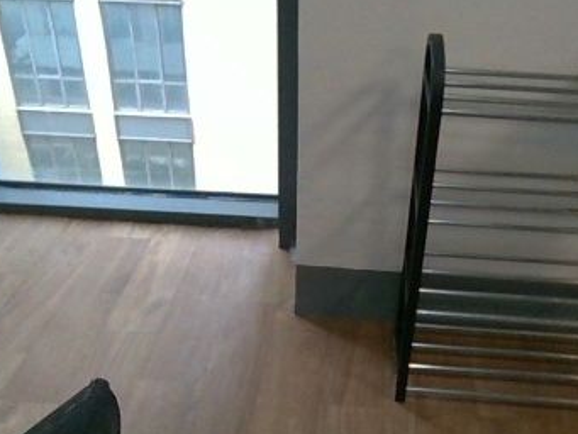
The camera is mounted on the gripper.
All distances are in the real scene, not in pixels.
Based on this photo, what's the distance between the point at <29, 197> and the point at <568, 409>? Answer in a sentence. The distance of the point at <29, 197> from the point at <568, 409> is about 122.9 cm.
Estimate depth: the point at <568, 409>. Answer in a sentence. From the lens, the point at <568, 409> is about 95.1 cm away.
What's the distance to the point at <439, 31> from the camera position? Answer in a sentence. In camera coordinates, the point at <439, 31> has a depth of 94.5 cm.
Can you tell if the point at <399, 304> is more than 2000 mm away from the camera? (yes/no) No
